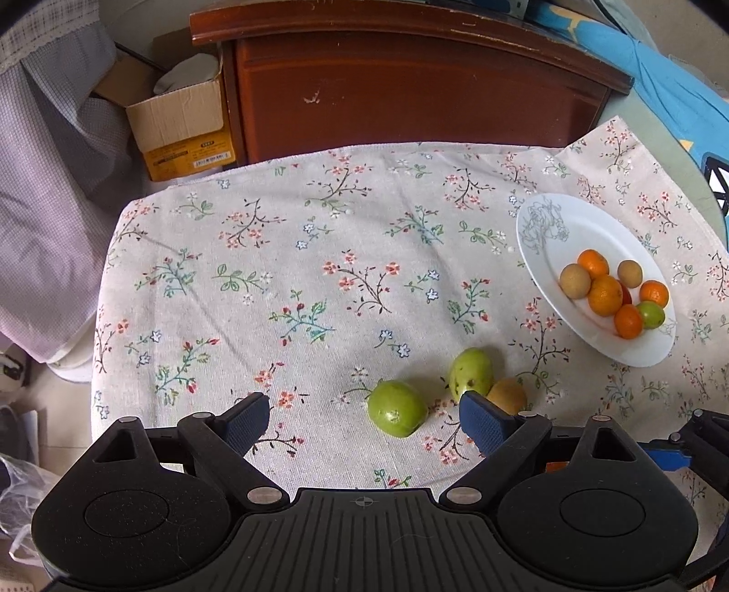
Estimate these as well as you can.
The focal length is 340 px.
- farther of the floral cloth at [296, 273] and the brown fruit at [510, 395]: floral cloth
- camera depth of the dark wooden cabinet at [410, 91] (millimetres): 271
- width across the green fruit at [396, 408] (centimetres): 3.2
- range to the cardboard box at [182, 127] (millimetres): 334
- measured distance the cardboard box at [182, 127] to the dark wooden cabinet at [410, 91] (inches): 11.0
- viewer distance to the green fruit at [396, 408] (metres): 0.172
